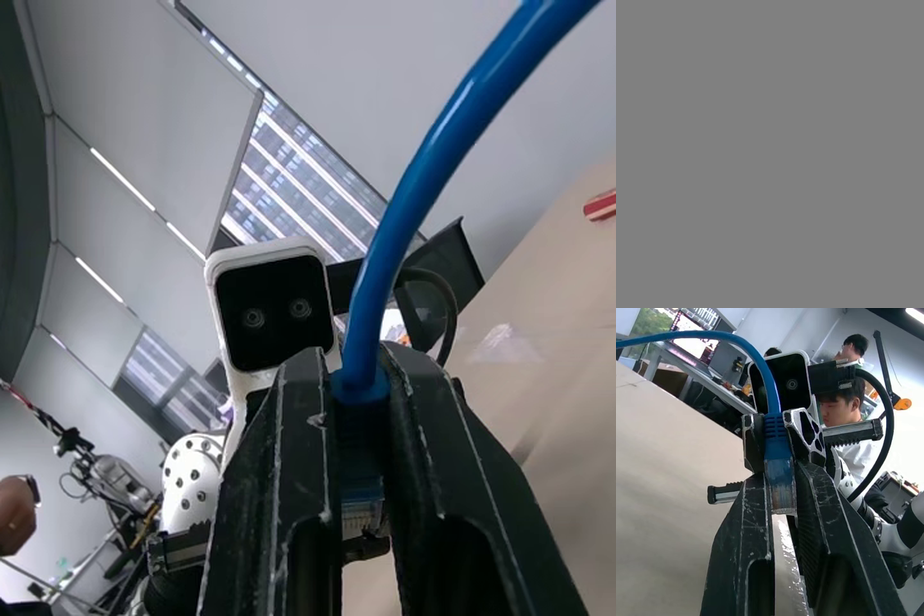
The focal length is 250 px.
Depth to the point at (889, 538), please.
roughly 31.9cm
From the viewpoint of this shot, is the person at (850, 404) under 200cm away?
yes
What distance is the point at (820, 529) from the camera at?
roughly 6.3cm
